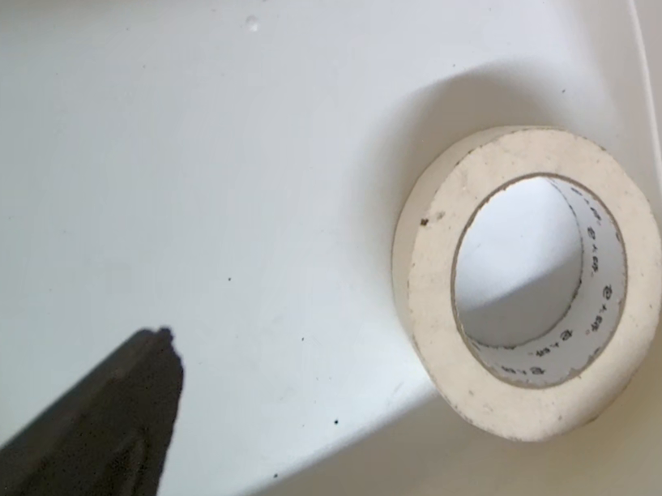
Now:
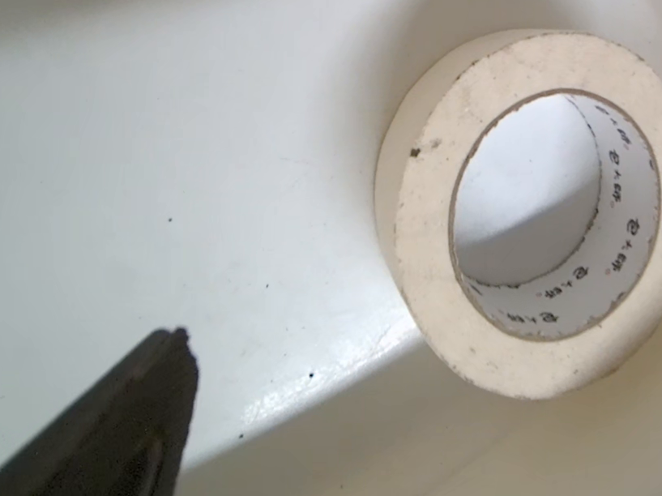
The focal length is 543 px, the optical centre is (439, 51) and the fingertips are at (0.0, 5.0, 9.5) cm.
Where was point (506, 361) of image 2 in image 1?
[499, 404]
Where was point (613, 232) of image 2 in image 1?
[592, 298]
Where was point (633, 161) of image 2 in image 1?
[604, 235]
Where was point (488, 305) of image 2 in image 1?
[485, 358]
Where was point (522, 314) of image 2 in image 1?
[514, 368]
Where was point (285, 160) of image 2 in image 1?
[318, 231]
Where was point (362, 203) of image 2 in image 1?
[381, 270]
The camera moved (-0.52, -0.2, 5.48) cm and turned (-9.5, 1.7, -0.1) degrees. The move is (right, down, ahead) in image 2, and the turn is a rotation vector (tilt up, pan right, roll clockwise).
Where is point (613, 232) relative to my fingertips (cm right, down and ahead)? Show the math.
Match in image 1: (592, 298)
Lens distortion: small
Corrected for the turn = (592, 298) rotated by (9.5, -1.7, 0.1) degrees = (566, 195)
Shift in x = 566 - 613 = -47 px
Pixels from centre = 566 - 439 = 127 px
Depth = (focal length × move right - pixels from centre × move ahead) / shift = (543 × (-0.52) - 127 × 5.48) / (-47) = (-282.36 - 695.96) / (-47) = -978.32 / (-47) = 20.8 cm
Right of the camera ≈ 6.7 cm
Down from the camera ≈ 6.5 cm
From the fingertips = (right, down, depth) - fingertips = (6.7, 6.5, 20.8) - (0.0, 5.0, 9.5) = (6.7, 1.5, 11.3) cm
Between the fingers? no
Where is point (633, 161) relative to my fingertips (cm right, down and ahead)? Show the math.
Match in image 1: (604, 235)
Lens distortion: small
Corrected for the turn = (604, 235) rotated by (9.5, -1.7, 0.1) degrees = (580, 138)
Shift in x = 580 - 633 = -53 px
Pixels from centre = 580 - 439 = 141 px
Depth = (focal length × move right - pixels from centre × move ahead) / shift = (543 × (-0.52) - 141 × 5.48) / (-53) = (-282.36 - 772.68) / (-53) = -1055.04 / (-53) = 19.9 cm
Right of the camera ≈ 7.1 cm
Down from the camera ≈ 3.8 cm
From the fingertips = (right, down, depth) - fingertips = (7.1, 3.8, 19.9) - (0.0, 5.0, 9.5) = (7.1, -1.2, 10.4) cm
Between the fingers? no
